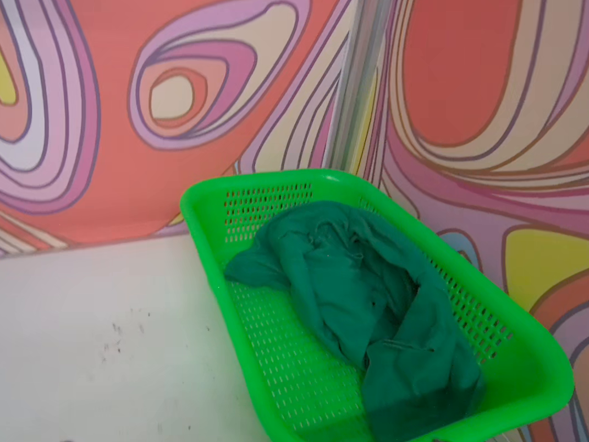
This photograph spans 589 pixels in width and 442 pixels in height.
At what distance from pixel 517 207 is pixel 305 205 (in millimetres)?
225

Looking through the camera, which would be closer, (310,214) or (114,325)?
(114,325)

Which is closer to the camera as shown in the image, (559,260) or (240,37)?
(559,260)

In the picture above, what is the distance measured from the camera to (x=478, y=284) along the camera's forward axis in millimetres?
380

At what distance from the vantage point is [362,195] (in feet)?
1.699

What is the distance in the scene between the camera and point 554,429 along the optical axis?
14.37 inches

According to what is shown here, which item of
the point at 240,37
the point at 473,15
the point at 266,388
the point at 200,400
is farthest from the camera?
the point at 240,37

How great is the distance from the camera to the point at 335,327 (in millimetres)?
375

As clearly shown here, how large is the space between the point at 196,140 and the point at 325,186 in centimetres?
19.4

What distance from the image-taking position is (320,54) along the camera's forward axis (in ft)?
1.815

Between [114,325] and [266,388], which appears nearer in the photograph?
[266,388]

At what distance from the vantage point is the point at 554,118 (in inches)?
13.81

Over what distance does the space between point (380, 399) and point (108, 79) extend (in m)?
0.459

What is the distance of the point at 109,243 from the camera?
507mm

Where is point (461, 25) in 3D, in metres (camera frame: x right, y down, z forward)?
(0.170, -0.189, 0.429)

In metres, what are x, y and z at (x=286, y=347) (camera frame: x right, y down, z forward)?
(-0.011, 0.129, 0.392)

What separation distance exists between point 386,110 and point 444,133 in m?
0.111

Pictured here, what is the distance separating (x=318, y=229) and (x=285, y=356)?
15.4 centimetres

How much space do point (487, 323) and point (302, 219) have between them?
22.5 cm

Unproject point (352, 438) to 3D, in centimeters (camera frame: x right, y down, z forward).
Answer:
(5.0, 18.1, 32.2)

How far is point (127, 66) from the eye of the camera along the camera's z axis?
0.451 m

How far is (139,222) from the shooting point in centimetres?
54.5

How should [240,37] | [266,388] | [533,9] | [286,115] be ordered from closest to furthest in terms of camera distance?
[266,388] → [533,9] → [240,37] → [286,115]
